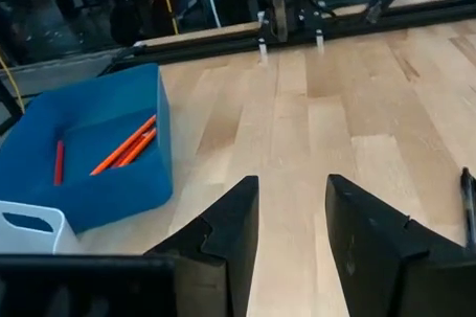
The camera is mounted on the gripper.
- In the picture, is moving to the black pen located at [468, 181] from the centre a move towards or away from the left edge?
[A] towards [B] away from
- B
- To push the black pen located at [468, 181] away from the gripper, which side of it should your hand go on, left or right, as seen from the camera?
[A] right [B] left
- B
